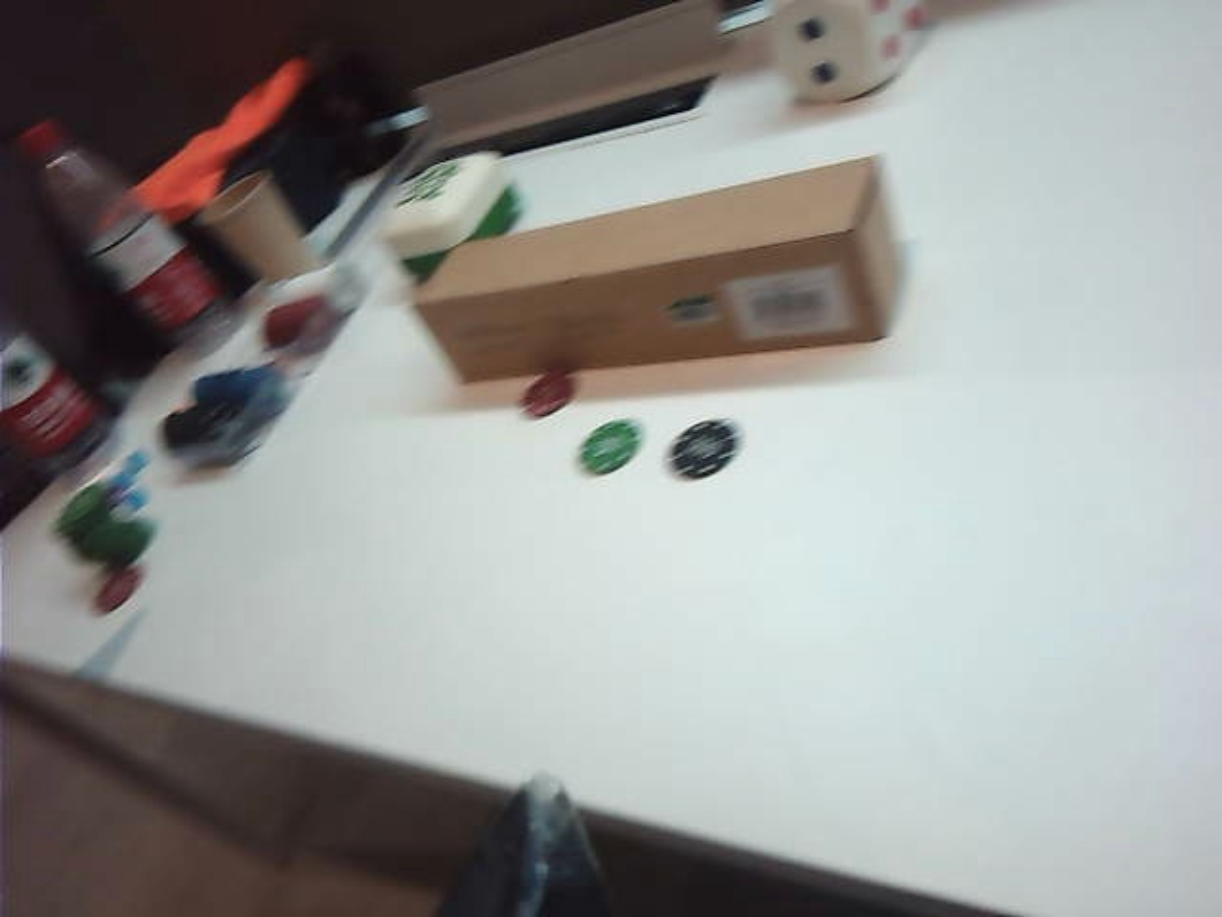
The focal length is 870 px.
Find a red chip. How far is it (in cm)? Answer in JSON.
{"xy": [548, 392], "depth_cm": 54.3}
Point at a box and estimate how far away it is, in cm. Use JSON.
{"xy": [783, 262], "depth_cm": 43.1}
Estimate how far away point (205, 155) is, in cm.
92.4
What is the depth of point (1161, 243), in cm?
40.9
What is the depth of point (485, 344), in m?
0.558
